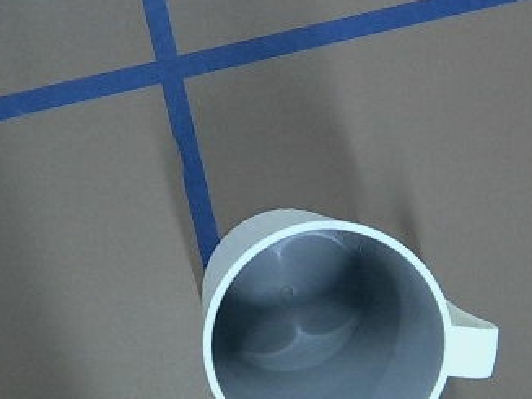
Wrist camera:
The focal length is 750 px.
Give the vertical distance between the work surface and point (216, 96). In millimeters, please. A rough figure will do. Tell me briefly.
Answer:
It's 0 mm up.
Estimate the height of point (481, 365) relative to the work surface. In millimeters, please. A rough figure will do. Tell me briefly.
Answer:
It's 84 mm up.
